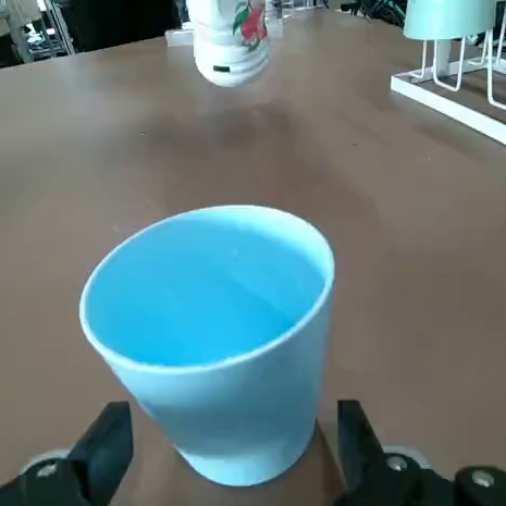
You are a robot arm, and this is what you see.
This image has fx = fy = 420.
[request] Robot, how far up or down in your own frame do you need to shift to line up with the white bottle?
[reply] Up by 23 centimeters.
[request] Say the move that gets the fingers lined up with the blue ceramic cup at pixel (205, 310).
[reply] Left by 1 centimeter, up by 3 centimeters.
[request] In the left-right direction, how far is the white bottle from the fingers?
[reply] Left by 2 centimeters.
[request] How far forward until the jaws are level with the blue ceramic cup?
[reply] Roughly 2 centimeters.
[request] If the hand keeps moving straight where it points, how far until the fingertips are level with the white bottle?
[reply] Roughly 25 centimeters.
